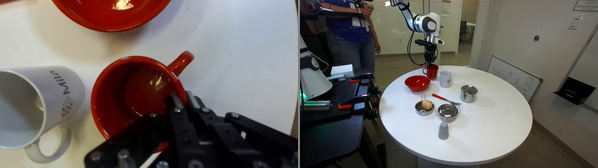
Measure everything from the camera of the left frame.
> Between the grey-white mug located at (x=60, y=86) and the spot at (x=271, y=111), which is further from where the shot was taken?
Options: the spot at (x=271, y=111) | the grey-white mug located at (x=60, y=86)
the spot at (x=271, y=111)
> Between the spot at (x=191, y=160) and the spot at (x=18, y=85), which is further from where the shot was taken?
Options: the spot at (x=18, y=85) | the spot at (x=191, y=160)
the spot at (x=18, y=85)
> Between the spot at (x=214, y=142) and the spot at (x=223, y=37), which is further from where the shot was taken?
Options: the spot at (x=223, y=37) | the spot at (x=214, y=142)
the spot at (x=223, y=37)
> Between the spot at (x=225, y=106) and the spot at (x=121, y=126), which is further from where the shot was taken?
Options: the spot at (x=225, y=106) | the spot at (x=121, y=126)
the spot at (x=225, y=106)
